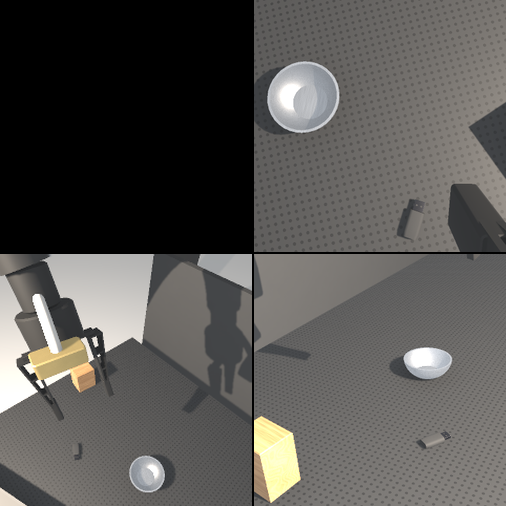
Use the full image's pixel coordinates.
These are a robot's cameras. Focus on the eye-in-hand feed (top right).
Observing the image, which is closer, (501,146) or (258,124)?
(501,146)

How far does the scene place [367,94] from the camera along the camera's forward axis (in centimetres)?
39.5

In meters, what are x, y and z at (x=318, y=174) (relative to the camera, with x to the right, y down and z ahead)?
(-0.075, 0.058, 0.385)

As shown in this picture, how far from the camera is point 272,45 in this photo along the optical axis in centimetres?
41.5

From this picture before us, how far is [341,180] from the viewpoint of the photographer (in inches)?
15.01

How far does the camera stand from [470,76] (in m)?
0.388

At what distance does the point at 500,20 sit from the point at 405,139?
0.631ft

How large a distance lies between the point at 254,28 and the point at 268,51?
0.039 metres

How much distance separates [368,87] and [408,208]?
0.155m

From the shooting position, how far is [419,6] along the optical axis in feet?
1.336

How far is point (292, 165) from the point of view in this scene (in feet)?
1.275

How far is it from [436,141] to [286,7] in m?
0.264

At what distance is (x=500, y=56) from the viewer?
38.9 centimetres

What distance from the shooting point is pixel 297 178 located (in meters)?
0.386

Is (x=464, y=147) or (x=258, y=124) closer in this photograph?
(x=464, y=147)

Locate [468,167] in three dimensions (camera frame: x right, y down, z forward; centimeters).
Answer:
(10.4, 4.9, 37.2)
